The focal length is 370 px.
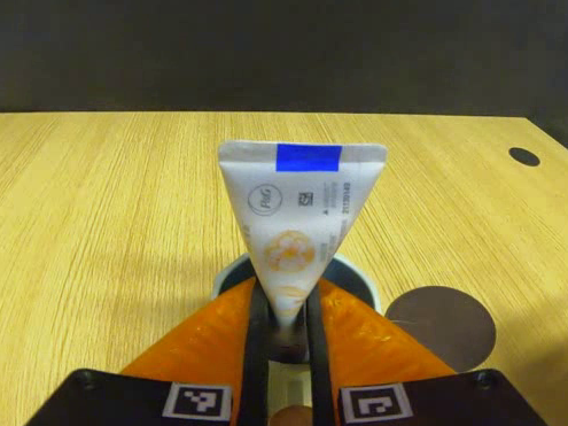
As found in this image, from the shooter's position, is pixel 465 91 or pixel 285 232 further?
pixel 465 91

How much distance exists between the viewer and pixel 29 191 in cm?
33.9

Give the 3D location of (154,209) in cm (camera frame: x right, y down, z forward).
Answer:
(-12.7, 0.0, 34.7)

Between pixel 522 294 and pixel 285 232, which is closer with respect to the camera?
pixel 285 232

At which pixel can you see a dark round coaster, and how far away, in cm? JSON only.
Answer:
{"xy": [442, 325], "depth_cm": 26.5}

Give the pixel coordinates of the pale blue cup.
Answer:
[357, 275]

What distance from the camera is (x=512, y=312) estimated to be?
26.9 cm

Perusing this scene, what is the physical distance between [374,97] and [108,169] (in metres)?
0.384

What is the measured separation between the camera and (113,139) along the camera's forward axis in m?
0.431

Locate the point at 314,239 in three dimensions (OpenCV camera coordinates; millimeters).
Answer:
(10, 10, 114)

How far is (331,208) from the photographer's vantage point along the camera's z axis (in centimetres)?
10.8

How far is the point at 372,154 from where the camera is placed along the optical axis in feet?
0.327

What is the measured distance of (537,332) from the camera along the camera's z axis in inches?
9.84

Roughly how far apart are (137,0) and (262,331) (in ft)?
1.447

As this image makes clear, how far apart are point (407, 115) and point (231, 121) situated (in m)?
0.276

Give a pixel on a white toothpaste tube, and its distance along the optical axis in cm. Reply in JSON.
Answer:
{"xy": [300, 213], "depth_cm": 10.8}

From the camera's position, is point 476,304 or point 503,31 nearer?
point 476,304

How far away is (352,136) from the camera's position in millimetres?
479

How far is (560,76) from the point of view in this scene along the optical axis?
0.489 meters

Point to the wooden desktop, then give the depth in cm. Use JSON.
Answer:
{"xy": [38, 238], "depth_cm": 29.5}

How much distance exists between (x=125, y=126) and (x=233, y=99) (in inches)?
6.24
